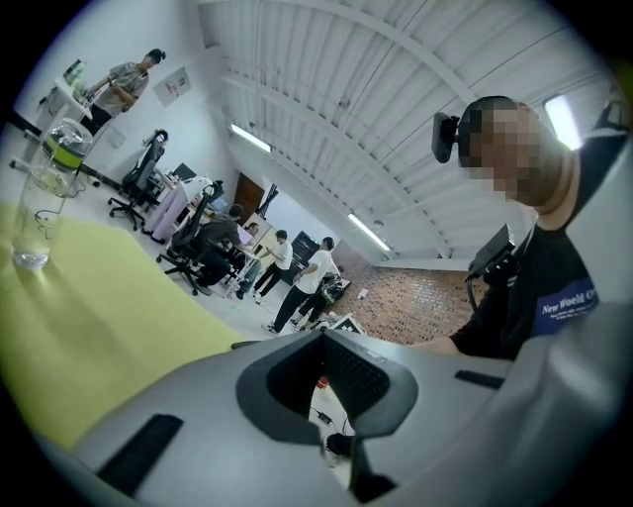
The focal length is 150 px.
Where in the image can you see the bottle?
[45, 188]

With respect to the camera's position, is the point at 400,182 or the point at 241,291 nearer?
the point at 400,182

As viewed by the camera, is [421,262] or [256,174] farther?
[256,174]

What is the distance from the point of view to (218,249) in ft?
5.260

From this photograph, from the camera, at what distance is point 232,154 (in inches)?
151.45

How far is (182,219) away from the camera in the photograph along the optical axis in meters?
1.653

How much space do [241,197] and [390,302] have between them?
259.65 inches

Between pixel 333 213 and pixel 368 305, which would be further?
pixel 333 213

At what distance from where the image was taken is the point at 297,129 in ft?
7.349

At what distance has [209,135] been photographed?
2.561 metres

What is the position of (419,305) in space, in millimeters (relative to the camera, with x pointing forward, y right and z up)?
(2293, 1777, -905)

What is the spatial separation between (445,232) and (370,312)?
230.2cm

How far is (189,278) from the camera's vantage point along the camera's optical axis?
55.87 inches

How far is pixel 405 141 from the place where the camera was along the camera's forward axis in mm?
1439

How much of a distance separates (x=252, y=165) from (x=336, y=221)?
290.6cm

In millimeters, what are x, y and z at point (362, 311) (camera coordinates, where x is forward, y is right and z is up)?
(3514, 1063, -1416)

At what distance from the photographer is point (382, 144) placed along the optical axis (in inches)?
65.74

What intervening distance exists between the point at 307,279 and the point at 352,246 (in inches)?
101.71
